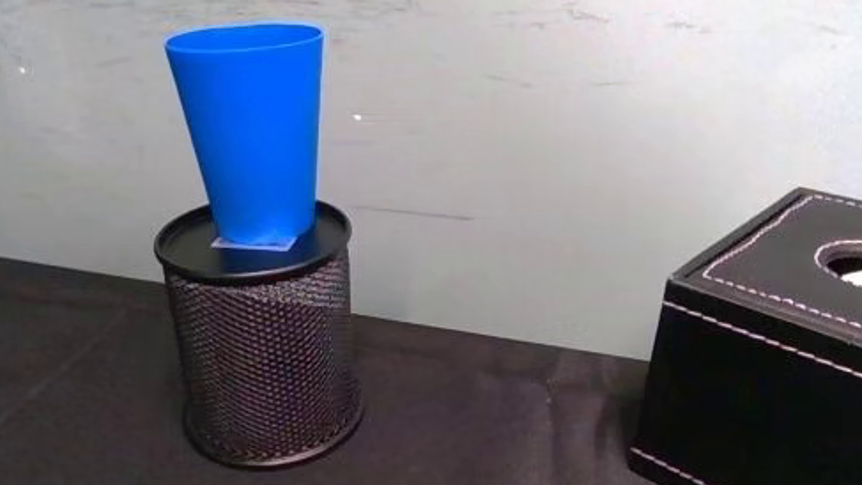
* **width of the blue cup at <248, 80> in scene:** 0.050 m.
